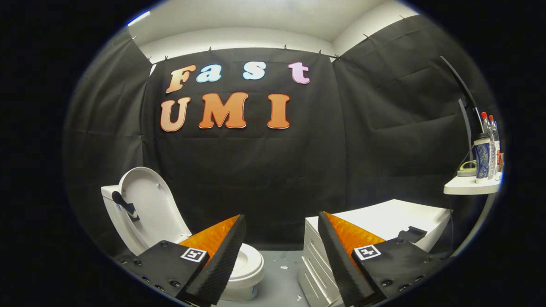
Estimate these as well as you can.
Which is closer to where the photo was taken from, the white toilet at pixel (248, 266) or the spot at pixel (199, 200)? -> white toilet at pixel (248, 266)
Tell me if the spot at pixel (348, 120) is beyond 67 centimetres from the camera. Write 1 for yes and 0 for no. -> 1
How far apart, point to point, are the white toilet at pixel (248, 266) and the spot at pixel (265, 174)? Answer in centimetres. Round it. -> 79
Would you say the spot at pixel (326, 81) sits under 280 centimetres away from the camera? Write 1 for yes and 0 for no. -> 1
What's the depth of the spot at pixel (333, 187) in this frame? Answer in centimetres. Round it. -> 118
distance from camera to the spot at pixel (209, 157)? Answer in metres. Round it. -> 1.12
